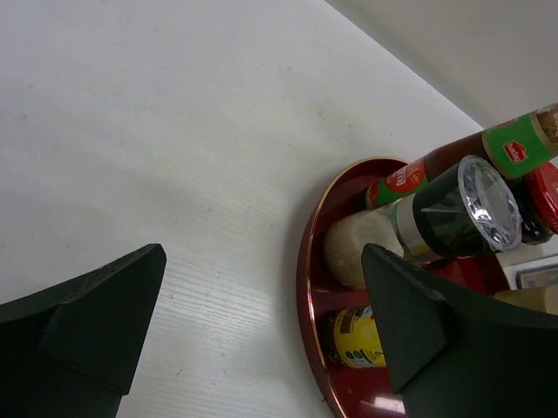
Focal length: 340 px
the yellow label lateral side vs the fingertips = right
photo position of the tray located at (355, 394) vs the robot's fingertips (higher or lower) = lower
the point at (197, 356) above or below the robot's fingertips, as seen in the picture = below
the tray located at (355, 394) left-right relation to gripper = right
